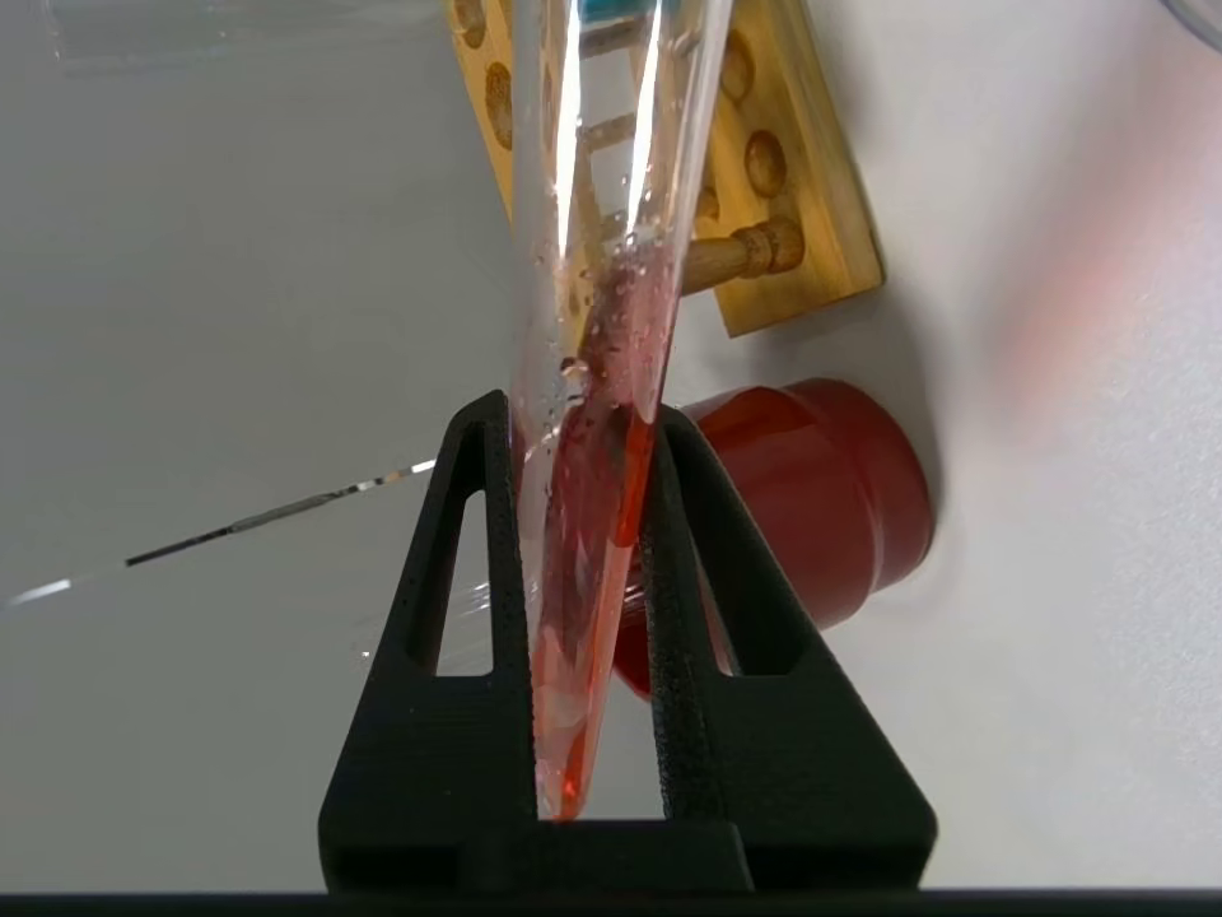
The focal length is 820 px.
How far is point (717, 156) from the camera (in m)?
0.255
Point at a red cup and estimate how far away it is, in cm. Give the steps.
Position in the image: (814, 450)
Endpoints: (773, 389), (892, 583)
Size in the image = √((892 - 773)² + (583 - 389)²) = 228 px
True size ≈ 6.6 cm
Depth = focal length × true size / size in the image = 820 × 6.6 / 228 = 23.7 cm
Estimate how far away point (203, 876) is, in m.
0.386
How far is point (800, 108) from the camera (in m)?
0.221
